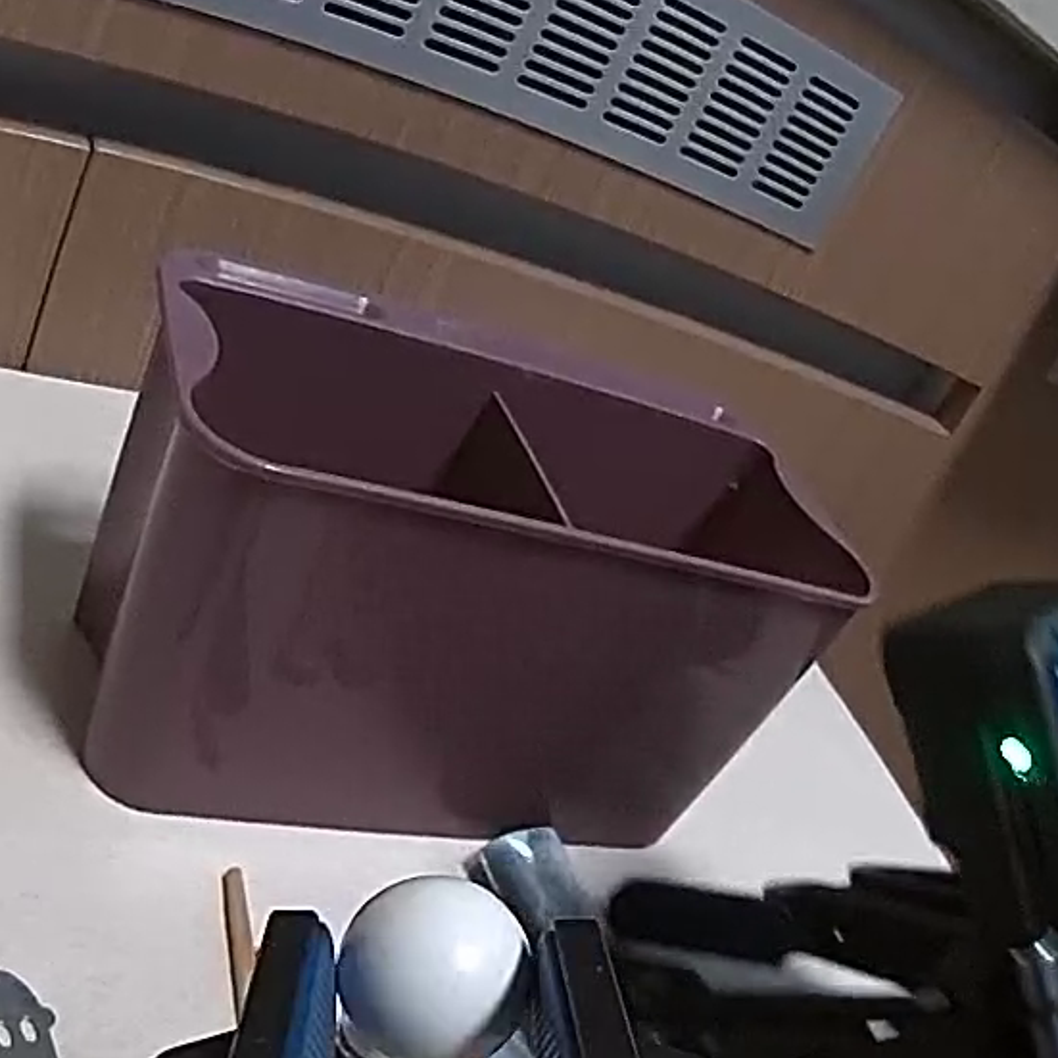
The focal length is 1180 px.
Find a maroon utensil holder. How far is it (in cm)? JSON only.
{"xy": [406, 567], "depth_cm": 24.6}
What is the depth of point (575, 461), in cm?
33.4
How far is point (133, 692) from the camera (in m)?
0.261
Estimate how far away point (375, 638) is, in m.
0.259
